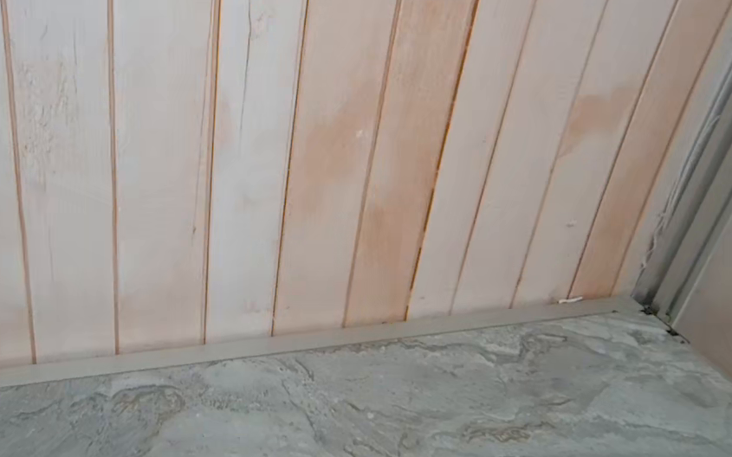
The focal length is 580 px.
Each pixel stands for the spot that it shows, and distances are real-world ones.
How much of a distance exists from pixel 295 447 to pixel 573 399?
0.762ft

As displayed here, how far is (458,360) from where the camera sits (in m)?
0.530

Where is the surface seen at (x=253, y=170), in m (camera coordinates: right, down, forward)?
(-0.087, -0.041, 0.435)

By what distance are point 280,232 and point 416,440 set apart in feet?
0.562

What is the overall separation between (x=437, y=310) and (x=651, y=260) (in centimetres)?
23.0

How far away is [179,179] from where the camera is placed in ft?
1.349

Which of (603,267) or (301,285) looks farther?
(603,267)

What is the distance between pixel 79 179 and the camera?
1.239ft

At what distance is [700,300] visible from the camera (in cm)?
67.1

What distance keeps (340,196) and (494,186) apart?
0.142 meters

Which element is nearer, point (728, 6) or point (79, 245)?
point (79, 245)

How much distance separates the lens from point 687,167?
0.637 m

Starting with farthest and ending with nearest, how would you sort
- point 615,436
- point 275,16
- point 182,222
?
point 615,436 > point 182,222 > point 275,16

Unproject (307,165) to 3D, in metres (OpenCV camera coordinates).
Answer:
(-0.048, -0.046, 0.453)

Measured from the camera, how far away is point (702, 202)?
638mm

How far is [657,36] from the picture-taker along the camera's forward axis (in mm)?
546

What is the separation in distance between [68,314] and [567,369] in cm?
41.4

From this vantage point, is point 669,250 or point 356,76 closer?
point 356,76

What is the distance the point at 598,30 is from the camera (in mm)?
514

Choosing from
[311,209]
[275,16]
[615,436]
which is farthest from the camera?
[615,436]

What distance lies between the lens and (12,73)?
0.327m

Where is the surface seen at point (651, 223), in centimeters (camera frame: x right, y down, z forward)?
(25.8, -0.8, 65.4)

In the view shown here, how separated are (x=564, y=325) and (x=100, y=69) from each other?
462 millimetres
